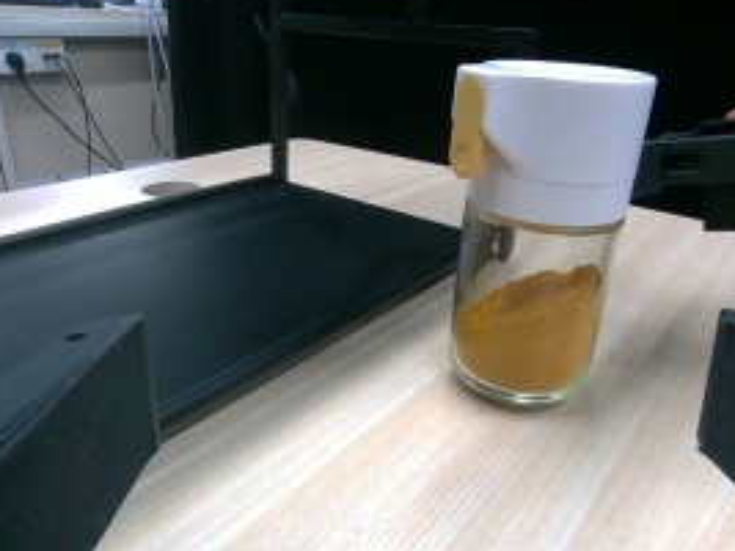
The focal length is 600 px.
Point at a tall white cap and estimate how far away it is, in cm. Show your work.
Position in the image: (549, 117)
Endpoints: (452, 130), (638, 153)
Span in pixels = sqrt((638 - 452)^2 + (153 - 130)^2) = 187 px
Physical span ≈ 6.2 cm
Distance from the camera = focal length * physical span / span in pixels = 600 * 6.2 / 187 = 19.9 cm
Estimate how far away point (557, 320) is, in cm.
22.4
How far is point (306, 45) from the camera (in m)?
1.38
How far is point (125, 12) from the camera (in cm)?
163.7
